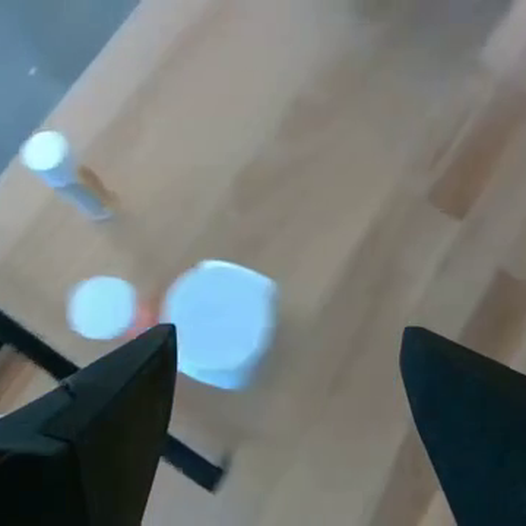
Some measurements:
What's the camera's distance to the white cap near [101, 301]? [cm]
Answer: 19.7
Determine whether the gripper is lined up with the white cap near [101, 301] to a tolerance of 3.5 cm. Return a boolean.
Answer: false
